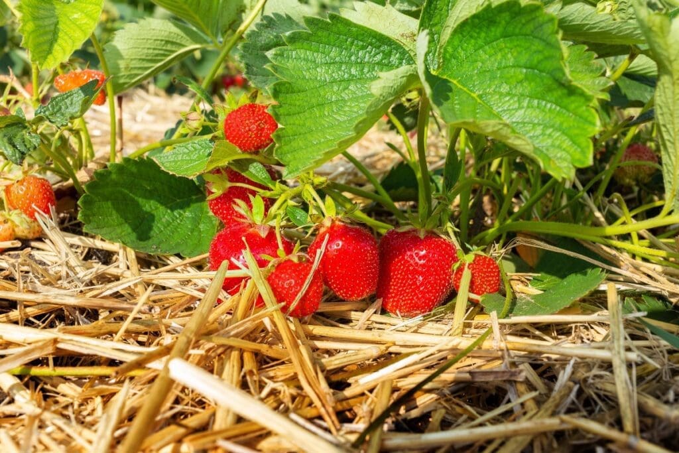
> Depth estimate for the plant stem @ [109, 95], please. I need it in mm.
~482 mm
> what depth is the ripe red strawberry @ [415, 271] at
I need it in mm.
~397 mm
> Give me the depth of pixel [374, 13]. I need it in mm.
~378 mm
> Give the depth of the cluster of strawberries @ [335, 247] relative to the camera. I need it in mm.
~385 mm
